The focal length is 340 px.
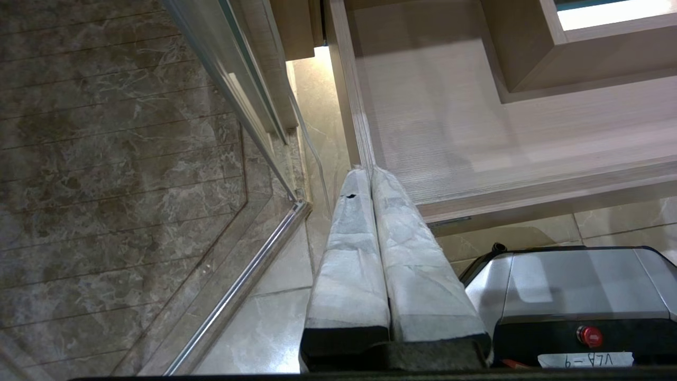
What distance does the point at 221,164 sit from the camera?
75.0 centimetres

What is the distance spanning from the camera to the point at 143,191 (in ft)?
2.384

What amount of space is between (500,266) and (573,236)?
384mm

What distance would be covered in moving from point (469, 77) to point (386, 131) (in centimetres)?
15.9

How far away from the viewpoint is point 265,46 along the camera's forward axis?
483 mm

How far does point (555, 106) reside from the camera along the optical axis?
0.528 metres

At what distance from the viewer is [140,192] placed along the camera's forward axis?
726 mm

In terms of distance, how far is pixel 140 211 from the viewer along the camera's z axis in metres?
0.712

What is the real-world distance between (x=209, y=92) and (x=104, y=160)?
0.267m

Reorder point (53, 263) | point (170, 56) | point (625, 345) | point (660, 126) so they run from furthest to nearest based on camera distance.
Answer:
point (170, 56)
point (53, 263)
point (660, 126)
point (625, 345)

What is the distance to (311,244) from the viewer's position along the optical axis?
0.732 metres

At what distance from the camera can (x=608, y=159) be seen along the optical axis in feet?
1.679

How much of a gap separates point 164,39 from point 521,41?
771 mm

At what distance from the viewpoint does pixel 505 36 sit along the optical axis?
50.2 centimetres

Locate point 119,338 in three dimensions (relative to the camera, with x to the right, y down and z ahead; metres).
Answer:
(-0.409, 0.266, 0.652)

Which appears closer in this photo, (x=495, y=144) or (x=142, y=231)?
(x=495, y=144)

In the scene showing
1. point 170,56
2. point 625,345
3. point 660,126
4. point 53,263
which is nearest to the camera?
point 625,345

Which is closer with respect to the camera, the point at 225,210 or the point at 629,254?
the point at 629,254

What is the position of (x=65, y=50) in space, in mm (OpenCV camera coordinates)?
(-642, -348, 821)

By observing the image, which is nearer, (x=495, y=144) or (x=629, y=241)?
(x=495, y=144)

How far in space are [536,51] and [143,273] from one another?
75.9 cm

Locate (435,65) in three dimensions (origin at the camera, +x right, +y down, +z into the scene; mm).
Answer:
(154, -206, 540)

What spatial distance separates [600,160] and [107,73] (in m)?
1.000
